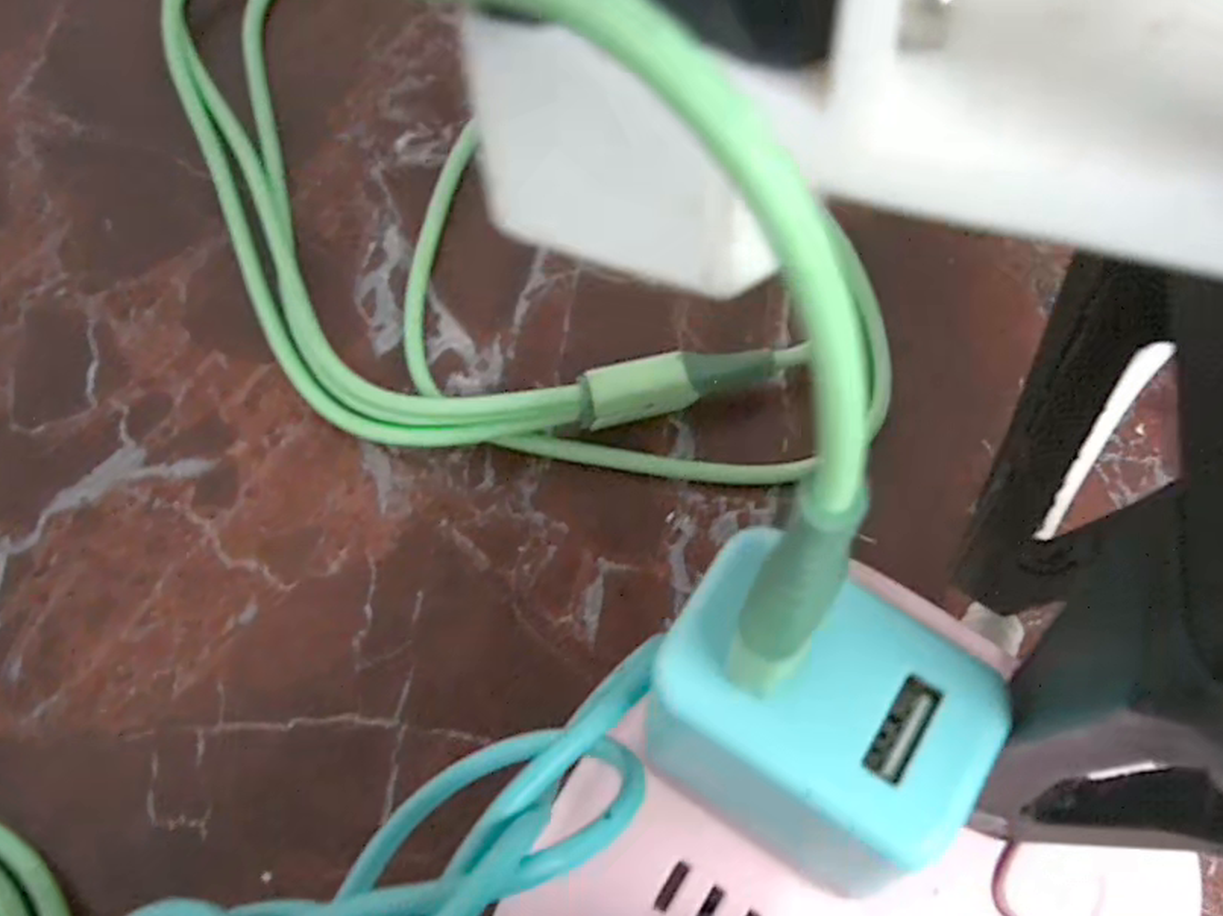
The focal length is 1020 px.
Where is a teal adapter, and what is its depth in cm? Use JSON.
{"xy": [836, 763], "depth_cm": 12.0}
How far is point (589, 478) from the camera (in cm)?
20.9
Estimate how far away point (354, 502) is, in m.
0.200
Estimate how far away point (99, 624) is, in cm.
18.5
